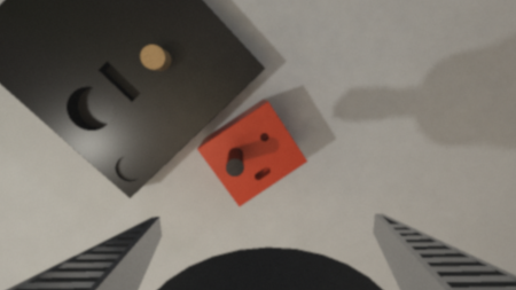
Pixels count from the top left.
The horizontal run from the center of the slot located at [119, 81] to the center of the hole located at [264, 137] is 110 mm.
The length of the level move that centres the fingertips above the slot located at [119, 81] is 110 mm.
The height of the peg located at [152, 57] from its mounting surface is 17 mm.
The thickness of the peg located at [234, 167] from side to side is 11 mm.
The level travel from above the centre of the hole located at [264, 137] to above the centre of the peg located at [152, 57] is 92 mm.
